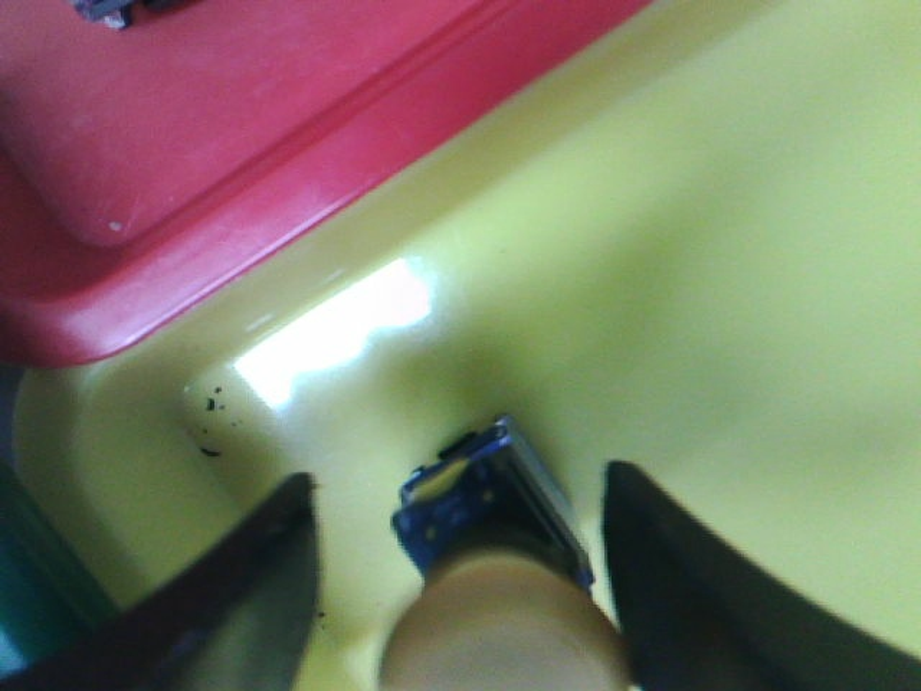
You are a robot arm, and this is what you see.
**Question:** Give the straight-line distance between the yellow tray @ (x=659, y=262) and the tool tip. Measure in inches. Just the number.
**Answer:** 3.4

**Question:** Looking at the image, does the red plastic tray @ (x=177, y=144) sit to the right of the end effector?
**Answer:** no

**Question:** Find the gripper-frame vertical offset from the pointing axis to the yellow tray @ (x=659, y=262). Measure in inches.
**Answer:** 1.0 up

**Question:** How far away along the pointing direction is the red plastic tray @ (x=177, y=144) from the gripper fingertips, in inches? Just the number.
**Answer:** 3.0

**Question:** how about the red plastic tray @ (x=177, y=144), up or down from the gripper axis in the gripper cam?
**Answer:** up

